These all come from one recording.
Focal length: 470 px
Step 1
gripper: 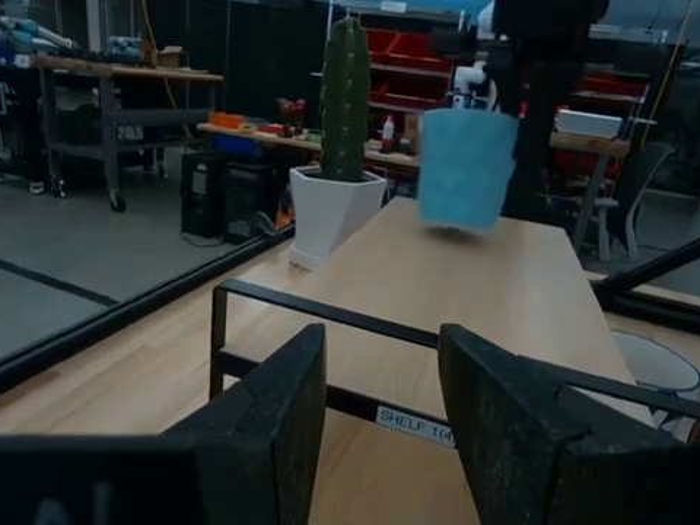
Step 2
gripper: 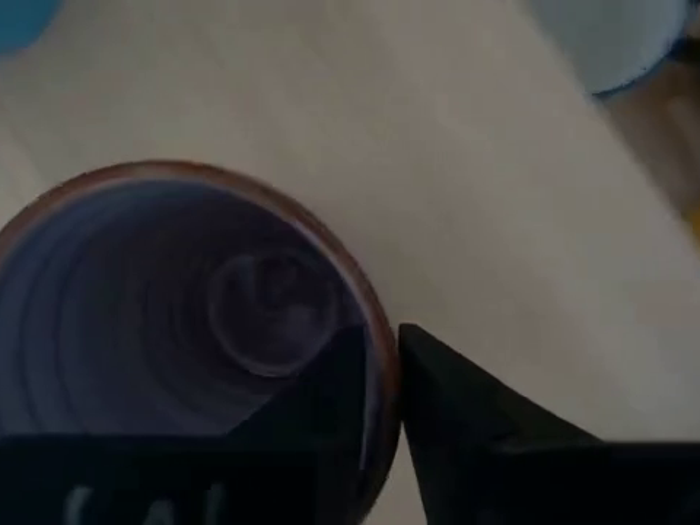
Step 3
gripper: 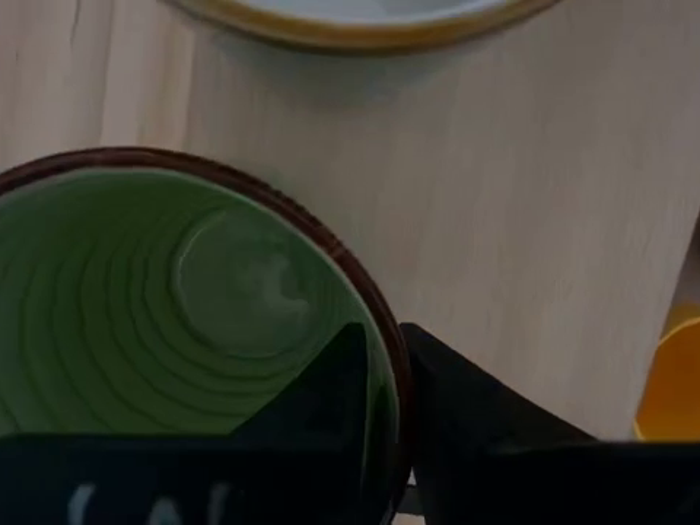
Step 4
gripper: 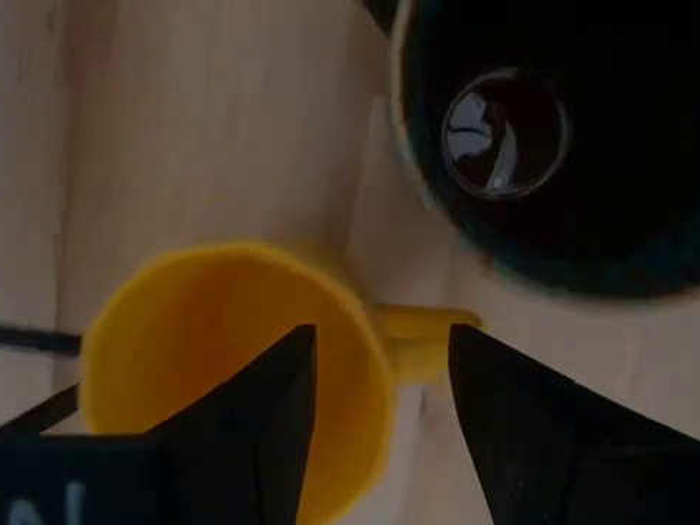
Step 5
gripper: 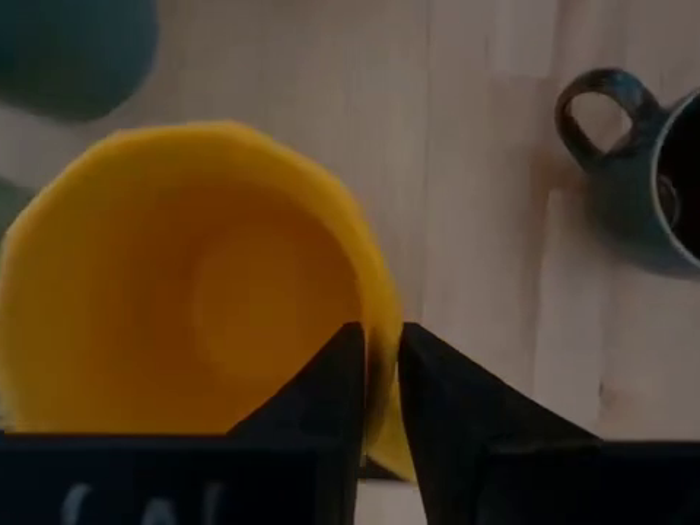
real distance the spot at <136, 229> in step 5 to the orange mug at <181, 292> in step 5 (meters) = 0.03
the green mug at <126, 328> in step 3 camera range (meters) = 0.14
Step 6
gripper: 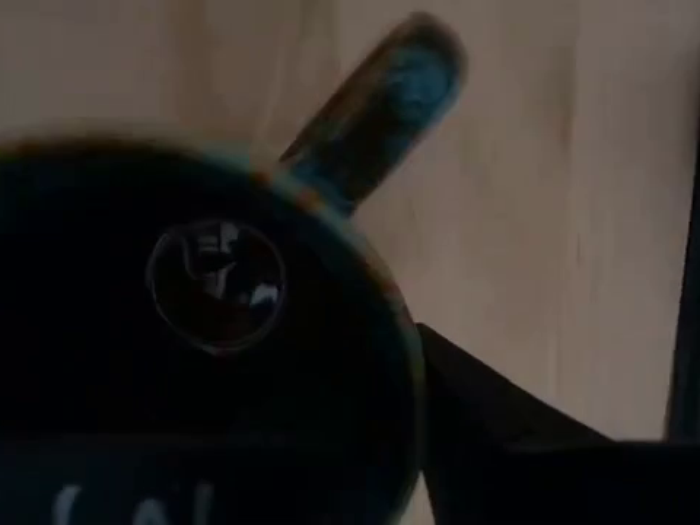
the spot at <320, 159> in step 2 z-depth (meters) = 0.18
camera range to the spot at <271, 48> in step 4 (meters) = 0.21
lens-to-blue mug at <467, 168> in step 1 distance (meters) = 0.40
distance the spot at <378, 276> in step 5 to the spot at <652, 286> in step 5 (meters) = 0.31
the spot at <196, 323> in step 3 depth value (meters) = 0.17
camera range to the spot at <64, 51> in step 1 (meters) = 3.46
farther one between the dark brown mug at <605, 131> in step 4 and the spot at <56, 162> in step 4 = spot at <56, 162> in step 4
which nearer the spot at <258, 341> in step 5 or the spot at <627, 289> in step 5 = spot at <258, 341> in step 5
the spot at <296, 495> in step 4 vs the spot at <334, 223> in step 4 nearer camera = spot at <296, 495> in step 4
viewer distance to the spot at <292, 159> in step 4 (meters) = 0.21
